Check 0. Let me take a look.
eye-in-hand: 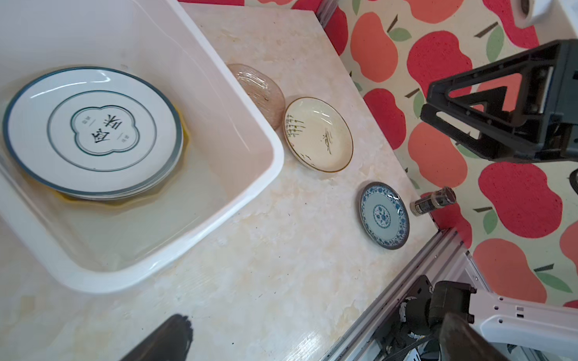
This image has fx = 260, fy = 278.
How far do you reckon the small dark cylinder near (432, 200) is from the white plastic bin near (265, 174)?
0.479m
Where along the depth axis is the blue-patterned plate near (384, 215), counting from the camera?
0.603m
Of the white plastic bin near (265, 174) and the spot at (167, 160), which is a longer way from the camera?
the spot at (167, 160)
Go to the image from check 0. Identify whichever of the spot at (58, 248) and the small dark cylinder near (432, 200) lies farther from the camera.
the small dark cylinder near (432, 200)
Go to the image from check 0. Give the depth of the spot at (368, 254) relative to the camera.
0.546m
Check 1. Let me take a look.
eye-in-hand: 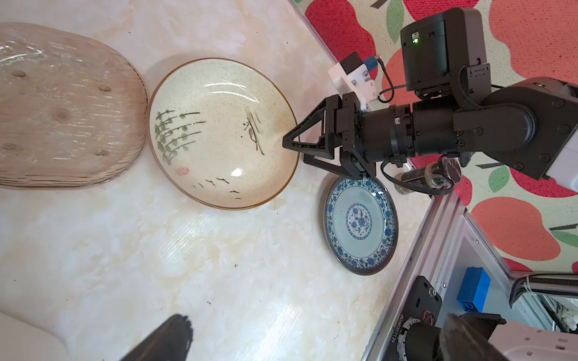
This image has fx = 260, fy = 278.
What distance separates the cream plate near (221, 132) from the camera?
0.347m
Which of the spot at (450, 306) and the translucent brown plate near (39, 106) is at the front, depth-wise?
the translucent brown plate near (39, 106)
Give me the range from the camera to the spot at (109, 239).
0.278m
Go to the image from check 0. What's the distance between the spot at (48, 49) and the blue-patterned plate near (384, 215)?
0.629m
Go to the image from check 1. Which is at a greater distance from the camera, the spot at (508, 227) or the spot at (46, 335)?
the spot at (508, 227)
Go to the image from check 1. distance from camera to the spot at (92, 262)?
0.269m
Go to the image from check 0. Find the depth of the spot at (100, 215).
0.380m
